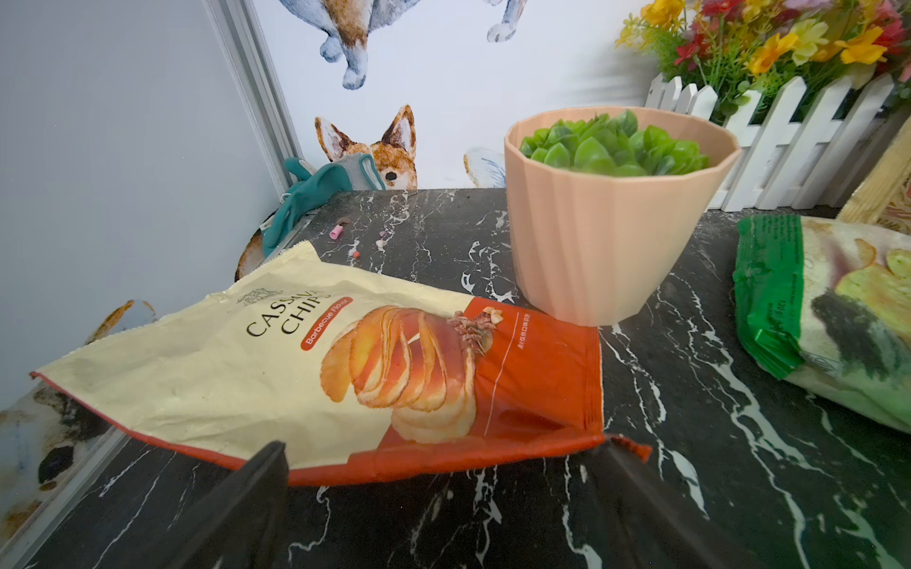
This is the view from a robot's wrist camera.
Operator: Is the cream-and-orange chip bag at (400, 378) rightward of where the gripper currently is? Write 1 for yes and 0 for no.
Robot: 0
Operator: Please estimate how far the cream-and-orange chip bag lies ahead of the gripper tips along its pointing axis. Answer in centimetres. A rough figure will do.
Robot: around 9 centimeters
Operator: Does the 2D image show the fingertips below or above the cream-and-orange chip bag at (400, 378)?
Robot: below
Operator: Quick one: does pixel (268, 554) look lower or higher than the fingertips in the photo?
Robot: lower
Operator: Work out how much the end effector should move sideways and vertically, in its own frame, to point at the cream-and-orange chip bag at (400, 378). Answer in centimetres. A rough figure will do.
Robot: 3 centimeters left and 5 centimeters down
